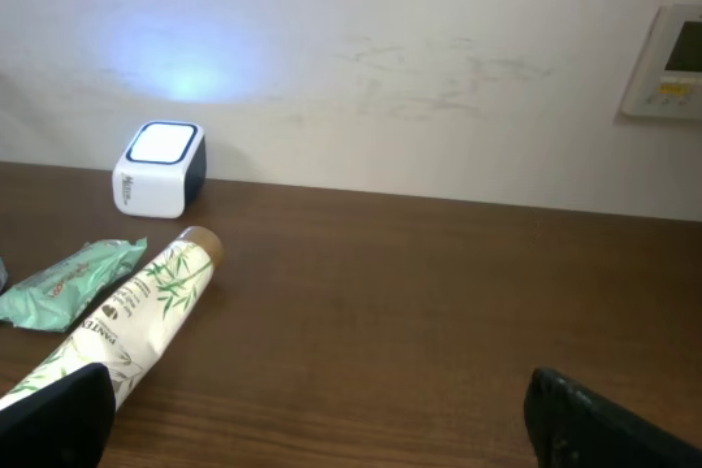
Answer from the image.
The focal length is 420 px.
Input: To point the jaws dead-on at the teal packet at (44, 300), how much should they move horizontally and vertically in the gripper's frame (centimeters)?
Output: 21.2 left; 11.2 down
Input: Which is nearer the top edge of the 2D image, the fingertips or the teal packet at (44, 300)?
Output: the teal packet at (44, 300)
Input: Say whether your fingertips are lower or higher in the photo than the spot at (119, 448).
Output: higher
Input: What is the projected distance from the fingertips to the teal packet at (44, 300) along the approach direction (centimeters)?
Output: 19.9
